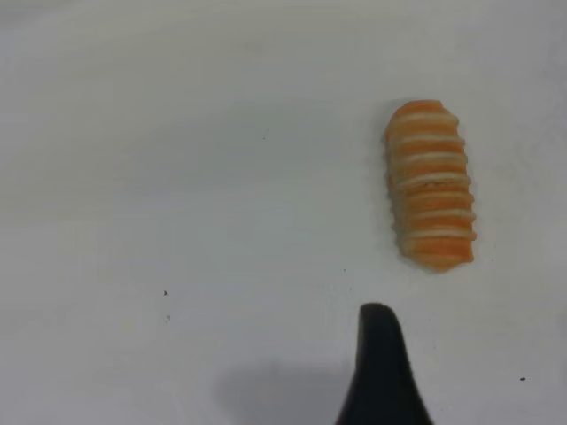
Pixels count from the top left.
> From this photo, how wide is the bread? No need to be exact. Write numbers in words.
seven centimetres
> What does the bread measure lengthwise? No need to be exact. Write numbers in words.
fifteen centimetres
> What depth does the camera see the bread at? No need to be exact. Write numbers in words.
forty-four centimetres
